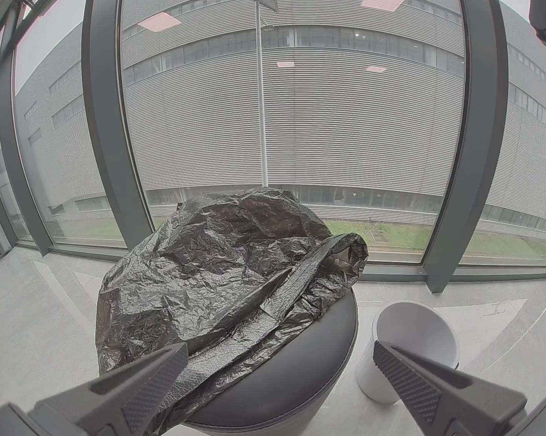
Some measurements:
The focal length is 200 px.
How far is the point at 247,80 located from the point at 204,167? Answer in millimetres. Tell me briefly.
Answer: Going straight from the point at 247,80 to the point at 204,167 covers 380 millimetres.
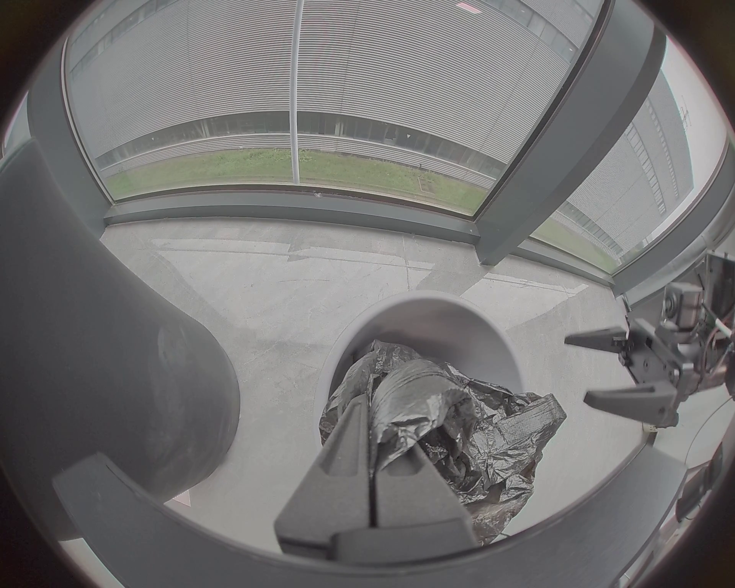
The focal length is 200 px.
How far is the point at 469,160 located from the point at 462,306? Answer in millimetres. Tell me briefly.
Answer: Going straight from the point at 469,160 to the point at 462,306 covers 479 millimetres.
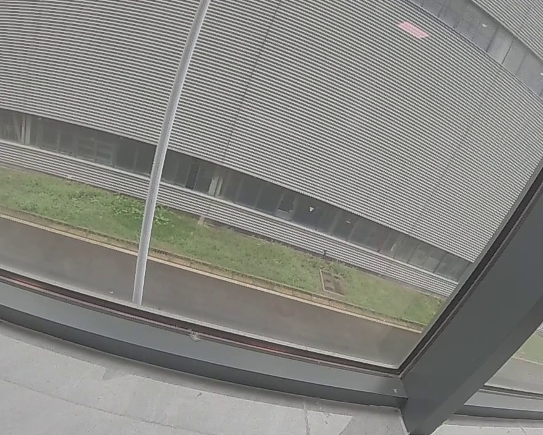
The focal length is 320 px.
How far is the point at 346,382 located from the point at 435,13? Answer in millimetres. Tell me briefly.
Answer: Going straight from the point at 346,382 to the point at 435,13 covers 723 millimetres.
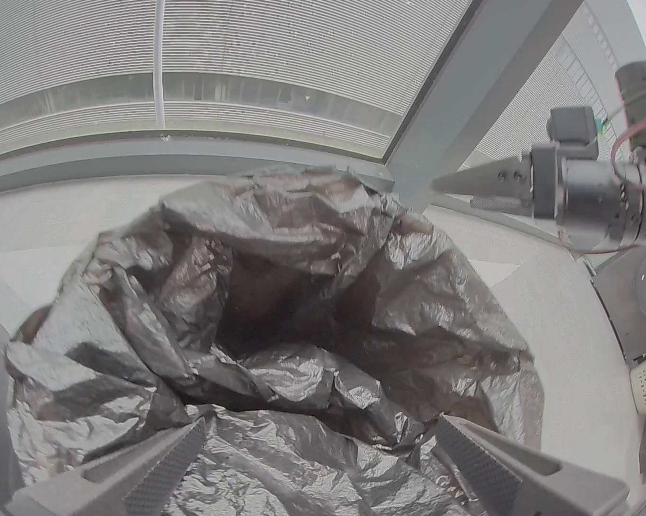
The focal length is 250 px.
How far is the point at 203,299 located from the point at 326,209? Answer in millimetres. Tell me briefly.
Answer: Going straight from the point at 203,299 to the point at 326,209 covers 74 millimetres.
